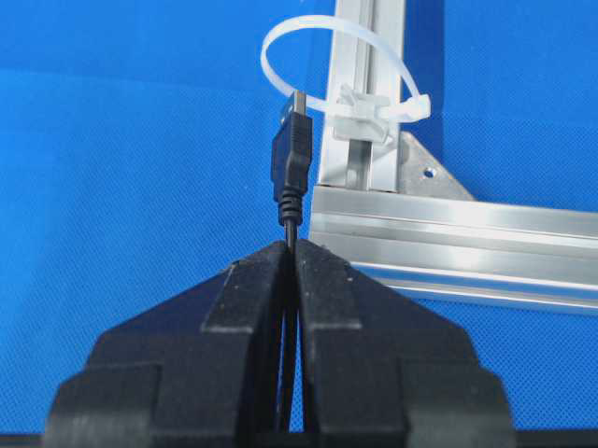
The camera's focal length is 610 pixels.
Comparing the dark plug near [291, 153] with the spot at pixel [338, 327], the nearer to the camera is the spot at pixel [338, 327].
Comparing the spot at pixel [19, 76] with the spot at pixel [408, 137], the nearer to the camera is the spot at pixel [408, 137].
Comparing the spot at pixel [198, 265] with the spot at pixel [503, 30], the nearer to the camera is the spot at pixel [198, 265].
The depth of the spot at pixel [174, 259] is 24 cm.
